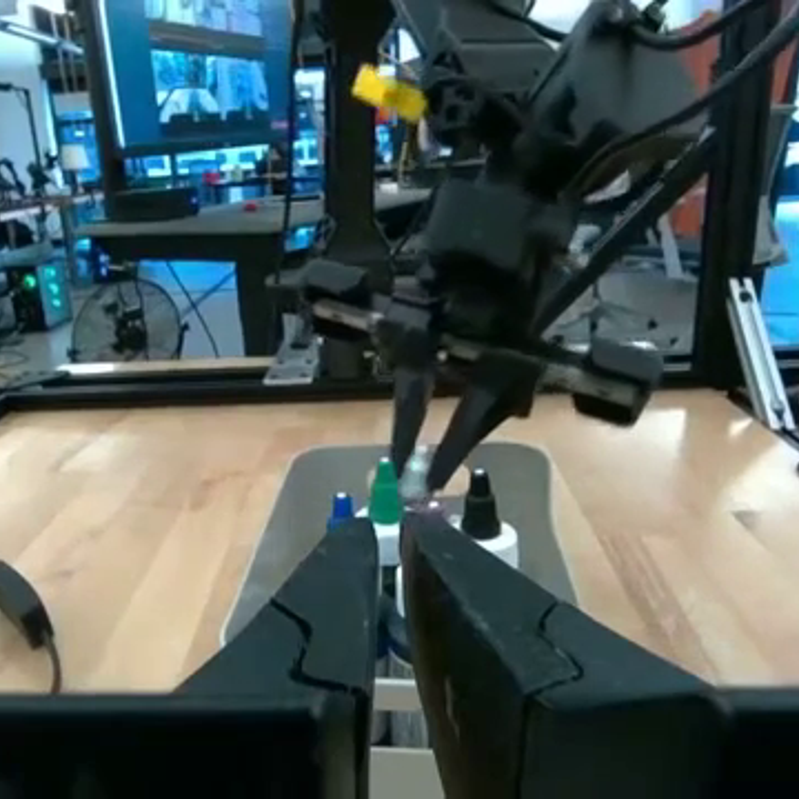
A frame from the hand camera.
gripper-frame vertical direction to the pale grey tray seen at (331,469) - down
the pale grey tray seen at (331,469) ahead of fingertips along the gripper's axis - 271 mm
